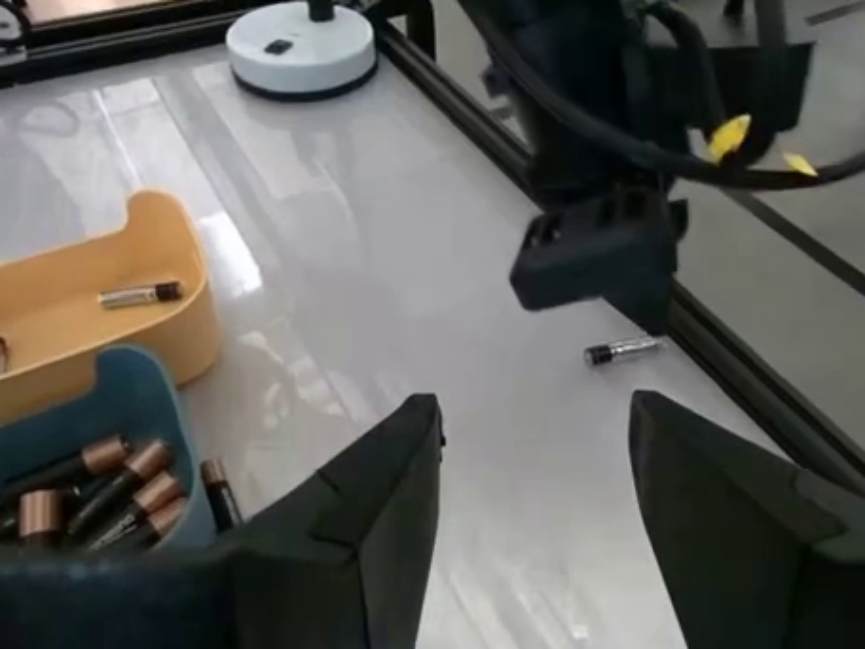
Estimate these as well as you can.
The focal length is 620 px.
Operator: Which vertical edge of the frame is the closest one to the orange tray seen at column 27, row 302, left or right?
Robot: Left.
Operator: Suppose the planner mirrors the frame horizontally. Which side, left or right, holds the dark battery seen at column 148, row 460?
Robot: Right.
